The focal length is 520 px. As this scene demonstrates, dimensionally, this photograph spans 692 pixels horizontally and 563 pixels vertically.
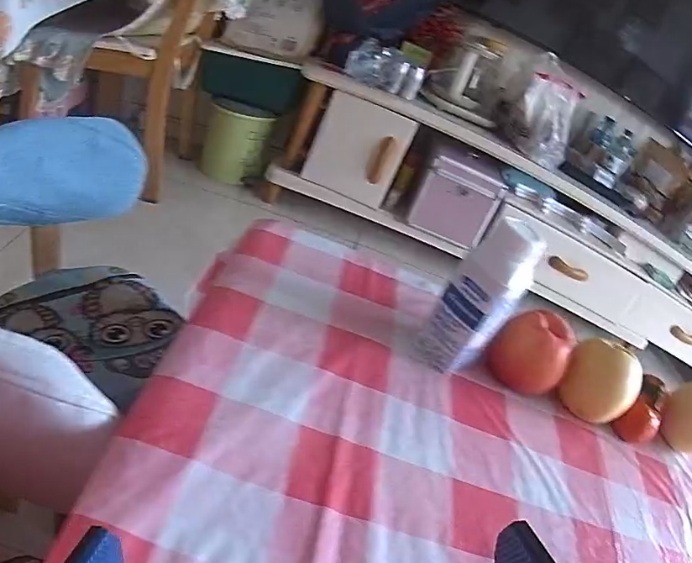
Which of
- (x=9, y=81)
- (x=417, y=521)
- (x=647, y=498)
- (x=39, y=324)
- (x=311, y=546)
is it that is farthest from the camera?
(x=9, y=81)

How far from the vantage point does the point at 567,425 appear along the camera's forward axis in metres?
0.436

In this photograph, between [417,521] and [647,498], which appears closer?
[417,521]

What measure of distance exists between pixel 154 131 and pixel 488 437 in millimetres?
1192

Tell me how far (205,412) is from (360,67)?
3.961 feet

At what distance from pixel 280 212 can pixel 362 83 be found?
1.480 ft

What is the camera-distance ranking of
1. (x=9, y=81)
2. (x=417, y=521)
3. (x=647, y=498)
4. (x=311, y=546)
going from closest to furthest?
(x=311, y=546) → (x=417, y=521) → (x=647, y=498) → (x=9, y=81)

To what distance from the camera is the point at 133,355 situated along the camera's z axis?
56.6cm

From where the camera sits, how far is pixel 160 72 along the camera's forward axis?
116.8cm

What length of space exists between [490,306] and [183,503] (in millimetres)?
262

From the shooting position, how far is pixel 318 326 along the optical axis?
417mm

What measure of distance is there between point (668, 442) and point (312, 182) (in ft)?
3.974

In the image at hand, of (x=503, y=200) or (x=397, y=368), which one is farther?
(x=503, y=200)

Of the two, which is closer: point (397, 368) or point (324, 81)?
point (397, 368)

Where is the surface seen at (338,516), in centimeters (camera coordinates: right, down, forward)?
(-0.3, 13.5, 27.7)

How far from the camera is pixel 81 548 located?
0.284 feet

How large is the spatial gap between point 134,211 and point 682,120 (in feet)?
5.774

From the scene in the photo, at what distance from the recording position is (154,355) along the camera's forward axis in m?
0.579

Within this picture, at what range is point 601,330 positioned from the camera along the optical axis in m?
1.656

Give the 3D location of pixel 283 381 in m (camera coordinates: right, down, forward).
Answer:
(-0.043, 0.069, 0.351)

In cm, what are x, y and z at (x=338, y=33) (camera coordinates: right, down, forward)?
(-1.0, -72.9, 138.0)

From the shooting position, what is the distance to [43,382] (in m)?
0.269

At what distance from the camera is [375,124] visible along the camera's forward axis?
1392 mm
